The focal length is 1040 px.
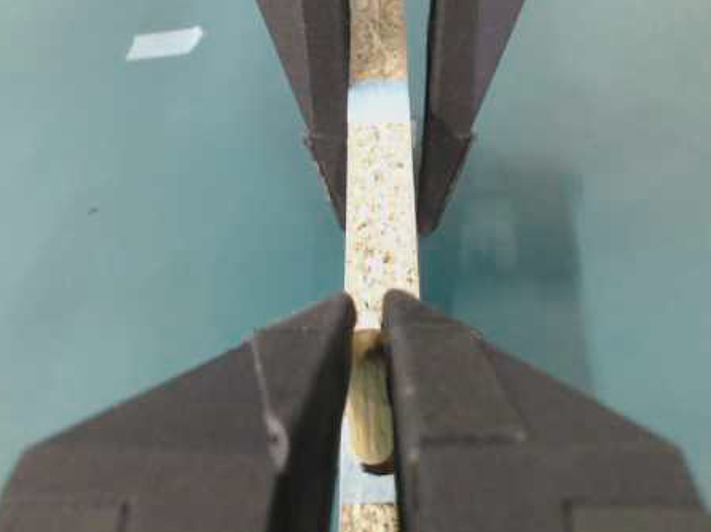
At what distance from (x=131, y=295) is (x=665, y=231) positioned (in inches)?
5.15

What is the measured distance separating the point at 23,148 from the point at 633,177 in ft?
0.53

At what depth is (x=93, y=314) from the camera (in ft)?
0.80

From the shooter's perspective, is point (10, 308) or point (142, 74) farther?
point (142, 74)

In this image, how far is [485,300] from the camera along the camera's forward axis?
24.6 cm

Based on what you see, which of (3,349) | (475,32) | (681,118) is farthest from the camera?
(681,118)

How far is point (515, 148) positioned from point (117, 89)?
112 mm

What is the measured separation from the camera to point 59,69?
30.2cm

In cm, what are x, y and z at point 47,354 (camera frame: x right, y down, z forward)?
(-7.0, 2.0, 23.7)

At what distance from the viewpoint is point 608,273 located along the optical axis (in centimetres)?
24.8

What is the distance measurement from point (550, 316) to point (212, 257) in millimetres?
81

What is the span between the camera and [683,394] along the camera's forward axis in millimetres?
219

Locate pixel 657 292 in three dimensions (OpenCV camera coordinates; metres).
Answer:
(0.071, 0.006, 0.241)

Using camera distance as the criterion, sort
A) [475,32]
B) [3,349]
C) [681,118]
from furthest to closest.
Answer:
[681,118]
[3,349]
[475,32]

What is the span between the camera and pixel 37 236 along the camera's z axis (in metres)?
0.26

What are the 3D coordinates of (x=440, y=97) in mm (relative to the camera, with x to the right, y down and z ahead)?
(16, -32, 197)

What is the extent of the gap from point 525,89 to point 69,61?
131 millimetres

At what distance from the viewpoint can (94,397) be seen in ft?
0.74

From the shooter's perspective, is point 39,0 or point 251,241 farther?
point 39,0

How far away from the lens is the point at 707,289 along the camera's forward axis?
0.24 meters

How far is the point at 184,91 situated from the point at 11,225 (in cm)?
6.0

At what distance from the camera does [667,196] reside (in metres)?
0.26
